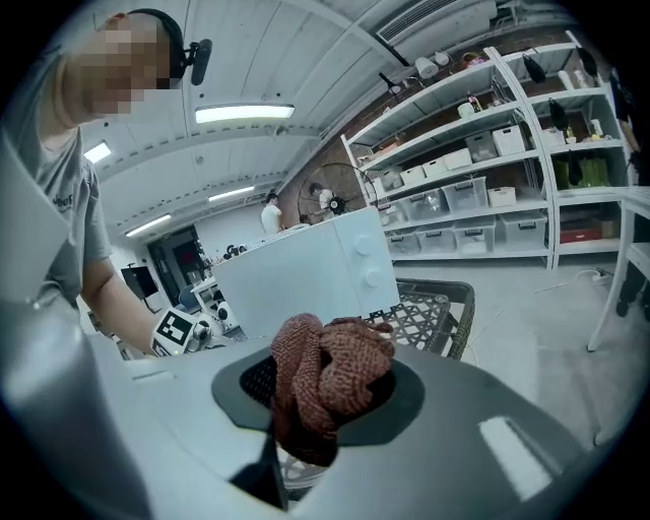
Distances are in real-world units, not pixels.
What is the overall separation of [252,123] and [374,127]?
188.2 centimetres

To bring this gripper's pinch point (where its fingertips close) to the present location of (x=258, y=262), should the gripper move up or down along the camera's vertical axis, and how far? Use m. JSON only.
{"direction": "up", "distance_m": 0.040}

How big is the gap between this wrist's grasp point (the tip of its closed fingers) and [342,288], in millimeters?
239

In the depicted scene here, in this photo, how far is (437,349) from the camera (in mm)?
200

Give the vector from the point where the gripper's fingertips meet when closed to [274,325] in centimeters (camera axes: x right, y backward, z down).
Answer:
(-12.8, -27.9, 13.4)

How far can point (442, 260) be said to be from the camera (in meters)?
1.67

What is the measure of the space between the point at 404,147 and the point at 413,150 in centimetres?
25.9

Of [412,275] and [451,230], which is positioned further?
[412,275]

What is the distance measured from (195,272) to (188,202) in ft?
7.18

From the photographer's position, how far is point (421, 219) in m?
1.51

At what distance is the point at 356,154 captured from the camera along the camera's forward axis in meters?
2.29

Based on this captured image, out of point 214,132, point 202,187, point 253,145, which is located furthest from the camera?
point 202,187

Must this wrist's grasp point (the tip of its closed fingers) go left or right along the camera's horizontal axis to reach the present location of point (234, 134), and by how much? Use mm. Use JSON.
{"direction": "left", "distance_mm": 1385}

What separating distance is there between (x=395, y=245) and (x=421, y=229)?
40.0 cm

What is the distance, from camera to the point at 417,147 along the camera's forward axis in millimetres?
1344

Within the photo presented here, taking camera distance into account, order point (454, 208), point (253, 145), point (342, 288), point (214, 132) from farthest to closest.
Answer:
1. point (253, 145)
2. point (214, 132)
3. point (454, 208)
4. point (342, 288)

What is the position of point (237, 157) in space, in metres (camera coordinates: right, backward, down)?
(-1.803, -2.575, -2.054)

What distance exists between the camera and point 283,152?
317.8 centimetres

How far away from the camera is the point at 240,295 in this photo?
0.37 m

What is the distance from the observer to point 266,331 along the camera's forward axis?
1.290 ft

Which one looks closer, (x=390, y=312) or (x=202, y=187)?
(x=390, y=312)

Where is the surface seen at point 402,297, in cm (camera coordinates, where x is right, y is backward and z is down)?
(22.2, -39.8, 11.4)

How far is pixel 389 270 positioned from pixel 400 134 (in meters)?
2.06

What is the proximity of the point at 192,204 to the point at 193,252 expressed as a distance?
1960 mm

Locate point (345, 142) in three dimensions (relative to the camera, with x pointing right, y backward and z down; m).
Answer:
(0.290, -1.765, -1.545)

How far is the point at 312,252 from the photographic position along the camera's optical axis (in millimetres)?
323

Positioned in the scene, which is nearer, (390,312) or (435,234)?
(390,312)
